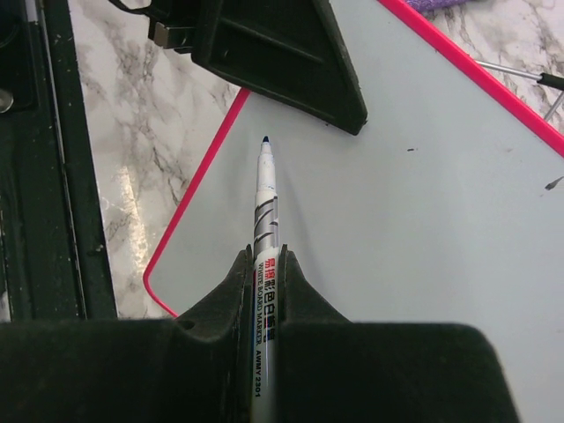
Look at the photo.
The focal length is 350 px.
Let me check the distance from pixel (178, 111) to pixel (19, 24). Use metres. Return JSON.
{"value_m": 0.204}
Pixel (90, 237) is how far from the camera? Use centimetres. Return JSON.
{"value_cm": 36.8}
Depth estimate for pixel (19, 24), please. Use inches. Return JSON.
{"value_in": 15.4}
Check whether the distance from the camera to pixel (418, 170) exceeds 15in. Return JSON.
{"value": false}
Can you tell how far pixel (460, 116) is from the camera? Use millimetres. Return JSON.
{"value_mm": 160}
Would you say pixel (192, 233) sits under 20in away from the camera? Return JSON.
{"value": true}
